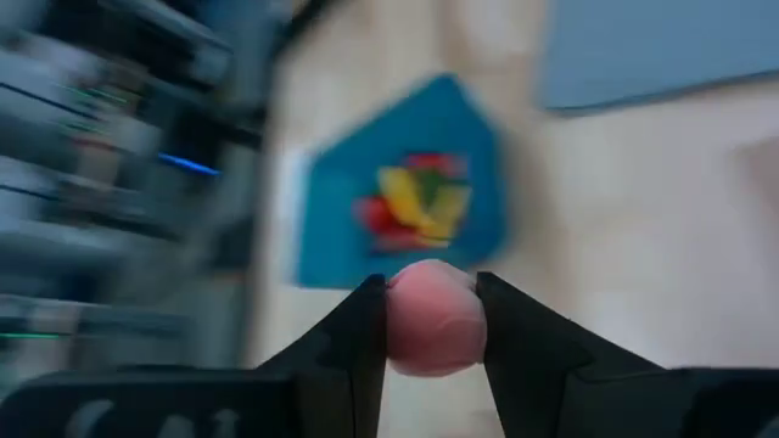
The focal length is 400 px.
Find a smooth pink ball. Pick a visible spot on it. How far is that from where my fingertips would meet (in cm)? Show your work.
Where the fingertips would meet: at (430, 291), depth ≈ 11.0 cm
Smooth pink ball: at (436, 323), depth ≈ 9.1 cm
Ahead = object depth - fingertip depth = 9.1 - 11.0 = -1.9 cm
Right of the fingertips ≈ 0.0 cm
Down from the fingertips ≈ 0.4 cm
Distance = √(ahead² + right² + down²) = √((-1.9)² + 0.0² + 0.4²) = 1.9 cm
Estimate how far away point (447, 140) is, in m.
0.329
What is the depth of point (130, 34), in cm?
322.8
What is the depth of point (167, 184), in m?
3.329
